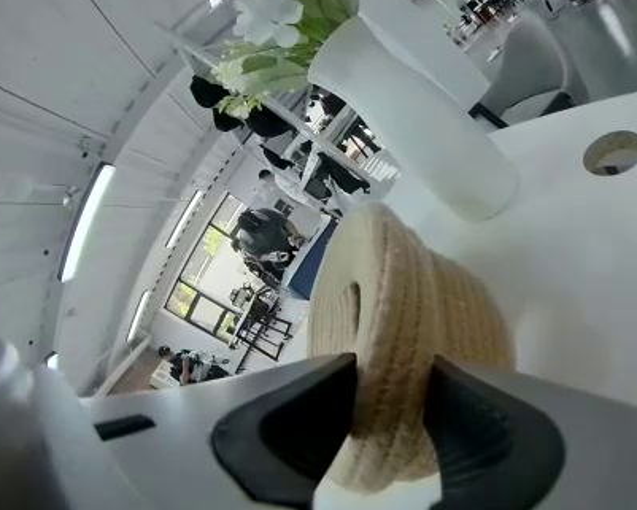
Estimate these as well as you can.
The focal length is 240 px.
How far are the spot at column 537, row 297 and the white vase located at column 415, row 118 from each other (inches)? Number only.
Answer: 7.1
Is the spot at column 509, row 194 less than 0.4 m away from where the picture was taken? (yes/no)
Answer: yes
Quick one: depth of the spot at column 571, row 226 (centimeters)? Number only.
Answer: 11.7
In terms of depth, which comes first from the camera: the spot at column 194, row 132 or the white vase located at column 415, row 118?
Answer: white vase located at column 415, row 118
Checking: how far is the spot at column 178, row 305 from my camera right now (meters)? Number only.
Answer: 4.791
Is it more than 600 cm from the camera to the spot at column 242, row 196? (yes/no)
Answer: no
